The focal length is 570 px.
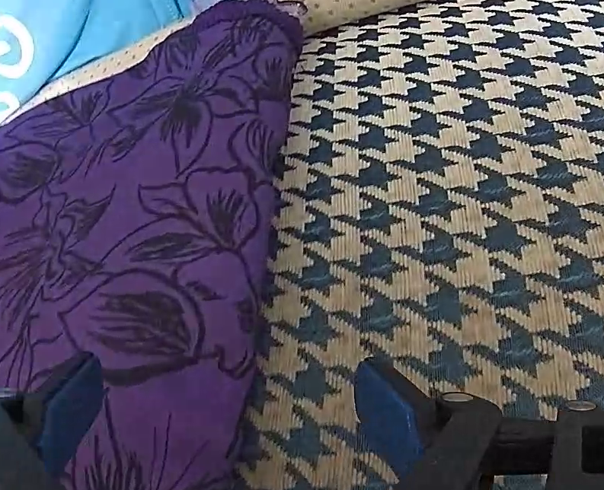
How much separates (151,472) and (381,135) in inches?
6.75

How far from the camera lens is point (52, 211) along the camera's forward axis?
0.260 meters

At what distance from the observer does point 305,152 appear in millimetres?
267

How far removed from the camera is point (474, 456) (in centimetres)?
7.7

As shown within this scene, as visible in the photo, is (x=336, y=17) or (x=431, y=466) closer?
(x=431, y=466)

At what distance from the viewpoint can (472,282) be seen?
0.194m

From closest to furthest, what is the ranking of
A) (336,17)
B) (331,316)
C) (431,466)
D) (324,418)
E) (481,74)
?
1. (431,466)
2. (324,418)
3. (331,316)
4. (481,74)
5. (336,17)

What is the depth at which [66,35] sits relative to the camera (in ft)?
1.210

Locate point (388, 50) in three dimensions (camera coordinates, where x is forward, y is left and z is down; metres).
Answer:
(0.289, -0.048, -0.103)

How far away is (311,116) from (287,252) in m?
0.082

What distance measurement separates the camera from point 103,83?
31.6cm

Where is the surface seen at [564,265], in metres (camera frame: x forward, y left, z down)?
(0.182, -0.092, 0.007)

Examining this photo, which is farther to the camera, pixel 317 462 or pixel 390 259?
pixel 390 259

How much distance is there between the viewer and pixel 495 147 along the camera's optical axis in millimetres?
222

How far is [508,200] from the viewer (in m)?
0.206

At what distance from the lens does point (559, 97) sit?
0.222 meters

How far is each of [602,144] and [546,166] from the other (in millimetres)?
26

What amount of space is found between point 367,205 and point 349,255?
24mm

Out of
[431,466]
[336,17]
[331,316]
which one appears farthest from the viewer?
[336,17]

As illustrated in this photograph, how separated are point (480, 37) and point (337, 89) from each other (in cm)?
8.0

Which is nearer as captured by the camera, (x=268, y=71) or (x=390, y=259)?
(x=390, y=259)

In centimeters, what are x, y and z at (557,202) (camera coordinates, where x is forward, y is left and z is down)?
(19.7, -9.6, -1.5)

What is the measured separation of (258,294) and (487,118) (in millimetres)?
123
